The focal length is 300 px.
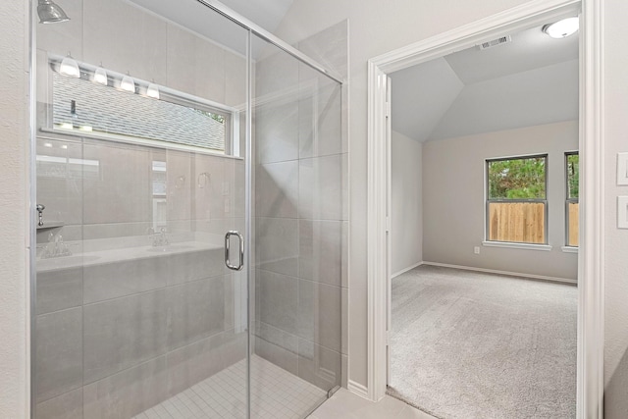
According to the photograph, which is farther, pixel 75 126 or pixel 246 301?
pixel 246 301

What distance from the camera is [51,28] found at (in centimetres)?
118

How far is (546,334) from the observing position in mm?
2828

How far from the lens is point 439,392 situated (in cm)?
196

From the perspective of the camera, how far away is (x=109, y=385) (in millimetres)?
1483

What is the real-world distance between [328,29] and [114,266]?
197cm

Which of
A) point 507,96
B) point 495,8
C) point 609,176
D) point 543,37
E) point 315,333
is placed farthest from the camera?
point 507,96

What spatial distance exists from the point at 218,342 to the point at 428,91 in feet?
13.7

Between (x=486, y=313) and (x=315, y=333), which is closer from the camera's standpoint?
(x=315, y=333)

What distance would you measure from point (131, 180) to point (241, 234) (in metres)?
0.61

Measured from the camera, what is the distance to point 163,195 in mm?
1575

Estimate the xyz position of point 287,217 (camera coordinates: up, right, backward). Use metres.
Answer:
(-0.05, -0.17, -2.01)

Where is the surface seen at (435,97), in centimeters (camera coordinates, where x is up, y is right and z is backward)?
(168, 182, -455)

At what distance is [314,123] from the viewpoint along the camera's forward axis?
6.63 feet

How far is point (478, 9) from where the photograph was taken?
60.3 inches

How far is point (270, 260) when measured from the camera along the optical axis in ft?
6.40

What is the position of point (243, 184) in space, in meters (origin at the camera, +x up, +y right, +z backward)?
(0.14, -0.40, -1.74)

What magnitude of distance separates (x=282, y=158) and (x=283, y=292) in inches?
34.8

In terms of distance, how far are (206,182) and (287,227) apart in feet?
1.96

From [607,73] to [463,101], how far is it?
4.01m

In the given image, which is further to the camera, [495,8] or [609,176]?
[495,8]

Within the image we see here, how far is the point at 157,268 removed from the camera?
1634 millimetres

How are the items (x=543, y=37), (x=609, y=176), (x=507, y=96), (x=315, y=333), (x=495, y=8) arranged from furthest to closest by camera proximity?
(x=507, y=96) > (x=543, y=37) > (x=315, y=333) > (x=495, y=8) > (x=609, y=176)
